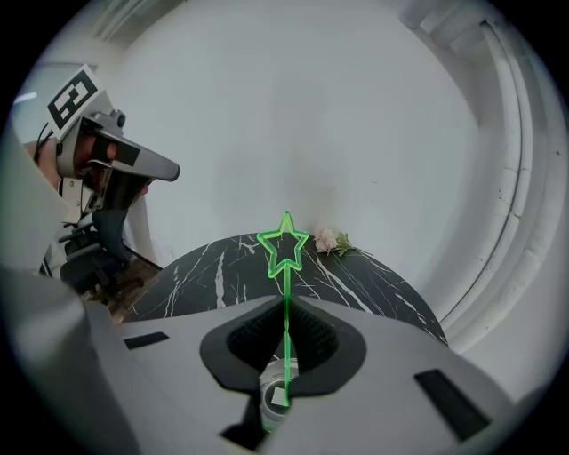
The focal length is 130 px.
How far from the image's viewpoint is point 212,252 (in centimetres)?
43.6

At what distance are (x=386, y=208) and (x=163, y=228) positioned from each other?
1437mm

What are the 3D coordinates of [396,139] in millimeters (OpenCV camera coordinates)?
(464, -373, 415)

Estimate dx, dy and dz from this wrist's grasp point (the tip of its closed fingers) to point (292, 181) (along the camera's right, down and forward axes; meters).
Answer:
(0.029, -0.253, 0.458)

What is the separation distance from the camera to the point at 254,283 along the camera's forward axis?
348 mm

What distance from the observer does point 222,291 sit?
0.993 ft

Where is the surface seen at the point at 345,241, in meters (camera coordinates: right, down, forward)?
(0.232, 0.053, 0.511)

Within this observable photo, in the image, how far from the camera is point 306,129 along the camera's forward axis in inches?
18.56

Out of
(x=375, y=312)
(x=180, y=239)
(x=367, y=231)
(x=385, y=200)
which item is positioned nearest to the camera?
(x=375, y=312)

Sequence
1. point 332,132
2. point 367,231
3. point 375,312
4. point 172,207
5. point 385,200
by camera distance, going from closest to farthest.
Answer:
point 375,312 < point 332,132 < point 385,200 < point 367,231 < point 172,207

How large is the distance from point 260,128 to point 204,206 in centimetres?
50.2

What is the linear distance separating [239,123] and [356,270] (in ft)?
2.54

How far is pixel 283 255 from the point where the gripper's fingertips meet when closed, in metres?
0.37

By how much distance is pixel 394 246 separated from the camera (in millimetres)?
594

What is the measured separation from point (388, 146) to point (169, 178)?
70.7cm

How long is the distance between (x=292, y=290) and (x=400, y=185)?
62.4 cm

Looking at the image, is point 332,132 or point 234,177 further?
point 234,177

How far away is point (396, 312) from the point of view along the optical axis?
0.908 feet

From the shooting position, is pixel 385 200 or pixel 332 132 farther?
pixel 385 200

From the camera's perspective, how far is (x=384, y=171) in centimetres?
47.9

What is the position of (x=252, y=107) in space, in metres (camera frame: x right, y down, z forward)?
(-0.147, -0.522, 0.457)

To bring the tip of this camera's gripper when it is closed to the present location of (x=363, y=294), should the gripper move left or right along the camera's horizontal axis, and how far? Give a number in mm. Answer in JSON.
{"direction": "right", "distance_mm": 230}

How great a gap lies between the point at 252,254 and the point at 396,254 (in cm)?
73.1

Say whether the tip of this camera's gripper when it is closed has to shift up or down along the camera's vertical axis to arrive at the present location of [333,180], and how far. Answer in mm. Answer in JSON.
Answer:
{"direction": "up", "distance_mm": 252}

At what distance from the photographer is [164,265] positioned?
39.77 inches

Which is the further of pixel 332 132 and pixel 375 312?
pixel 332 132

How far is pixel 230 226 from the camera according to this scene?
701mm
